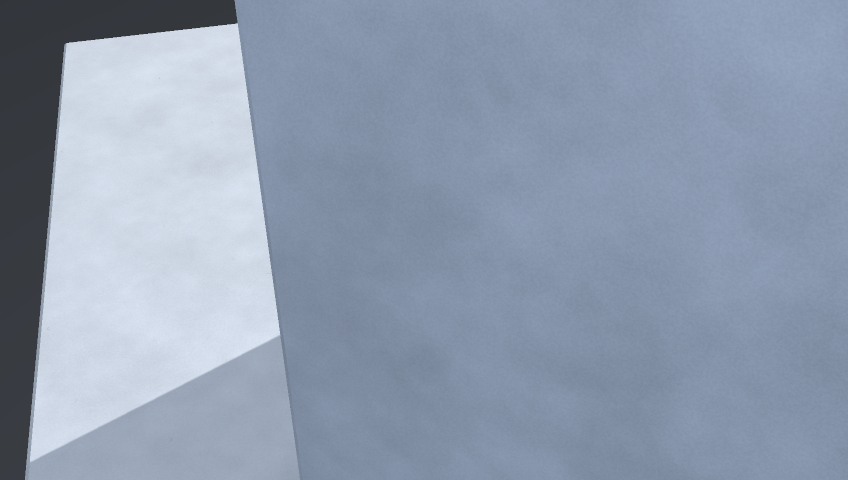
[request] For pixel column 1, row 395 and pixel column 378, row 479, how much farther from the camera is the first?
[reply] 1311 mm
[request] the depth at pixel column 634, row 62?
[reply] 307 mm
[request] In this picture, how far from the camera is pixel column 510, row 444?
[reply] 412 mm
